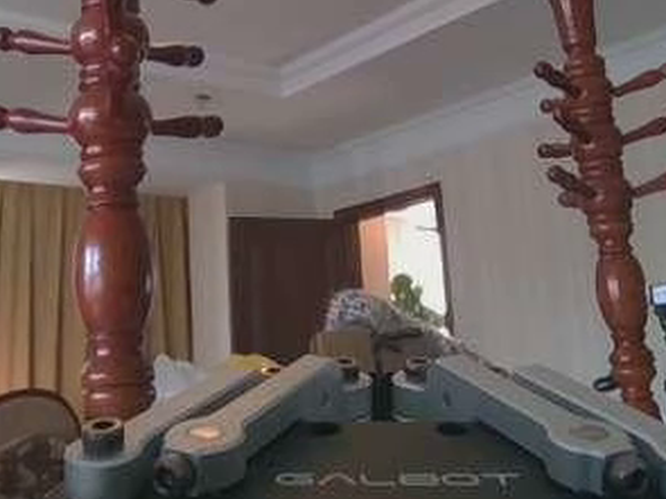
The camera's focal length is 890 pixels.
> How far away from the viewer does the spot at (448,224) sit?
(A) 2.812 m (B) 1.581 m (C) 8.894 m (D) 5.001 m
D
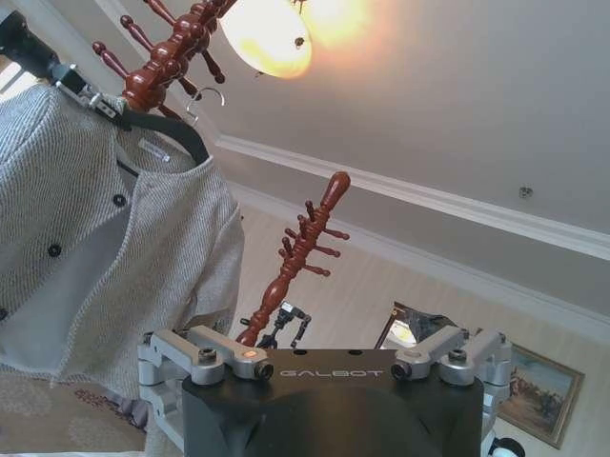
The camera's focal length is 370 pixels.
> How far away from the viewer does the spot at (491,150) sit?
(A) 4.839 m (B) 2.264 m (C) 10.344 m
B
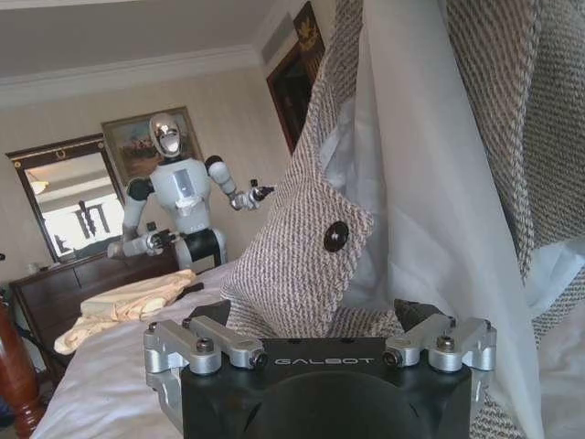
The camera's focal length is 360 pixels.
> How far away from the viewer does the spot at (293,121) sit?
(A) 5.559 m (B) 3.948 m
B
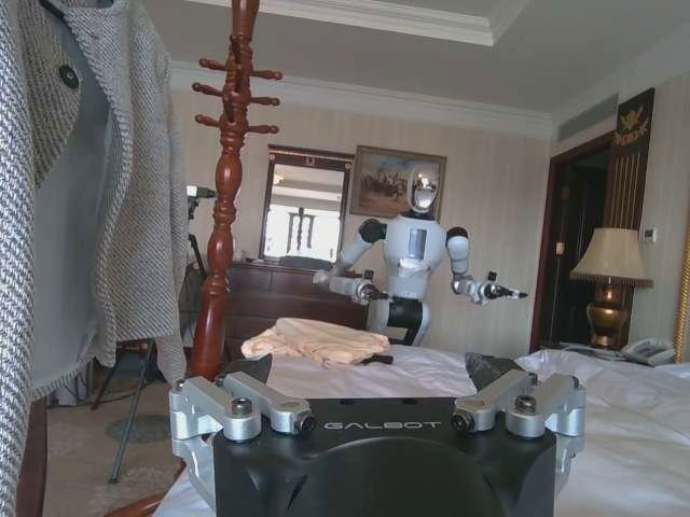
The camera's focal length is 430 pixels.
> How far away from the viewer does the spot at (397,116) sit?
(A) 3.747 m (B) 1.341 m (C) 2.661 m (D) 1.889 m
A
